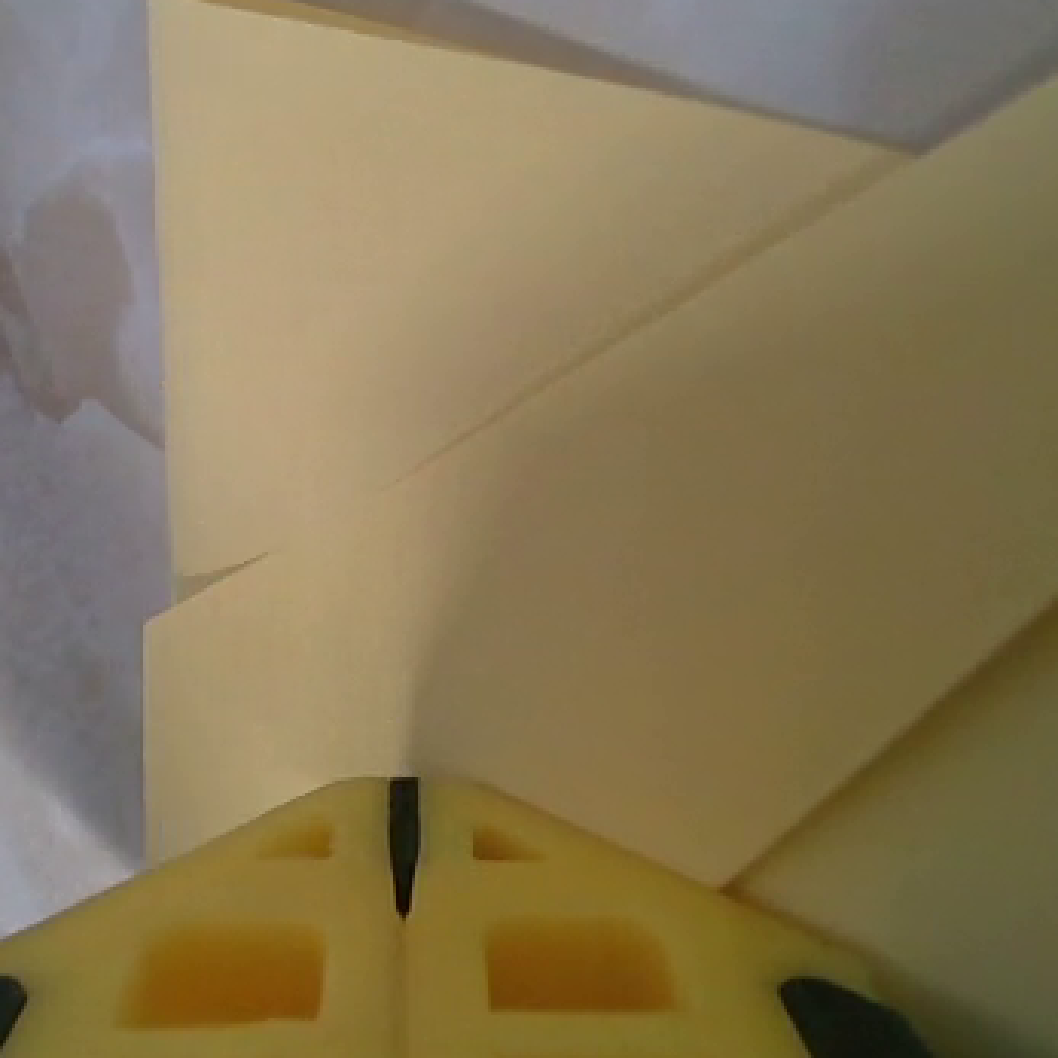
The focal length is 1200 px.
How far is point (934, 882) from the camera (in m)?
0.061
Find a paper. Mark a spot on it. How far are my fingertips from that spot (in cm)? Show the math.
Where the fingertips would meet: pixel (411, 847), depth ≈ 9.3 cm
Paper: pixel (690, 580), depth ≈ 6.9 cm
Ahead = object depth − fingertip depth = 6.9 − 9.3 = -2.4 cm
Right of the fingertips ≈ 1.6 cm
Down from the fingertips ≈ -2.5 cm
Distance = √(ahead² + right² + down²) = √((-2.4)² + 1.6² + (-2.5)²) = 3.8 cm
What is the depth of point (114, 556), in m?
0.137
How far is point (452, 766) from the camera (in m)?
0.090
